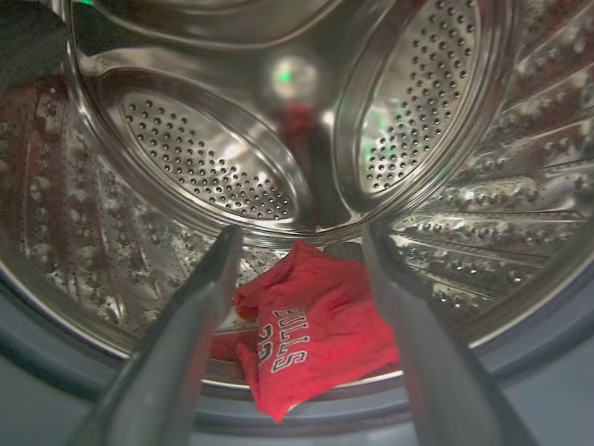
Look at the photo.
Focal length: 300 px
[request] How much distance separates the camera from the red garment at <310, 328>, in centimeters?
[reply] 25.0 cm
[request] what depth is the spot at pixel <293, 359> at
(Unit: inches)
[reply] 9.0 in
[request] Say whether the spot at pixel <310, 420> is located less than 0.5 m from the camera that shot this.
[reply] yes
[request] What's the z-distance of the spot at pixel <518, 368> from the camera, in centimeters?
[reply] 18.7 cm
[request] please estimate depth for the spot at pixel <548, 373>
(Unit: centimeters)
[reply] 17.1 cm
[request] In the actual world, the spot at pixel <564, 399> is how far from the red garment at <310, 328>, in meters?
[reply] 0.164 m
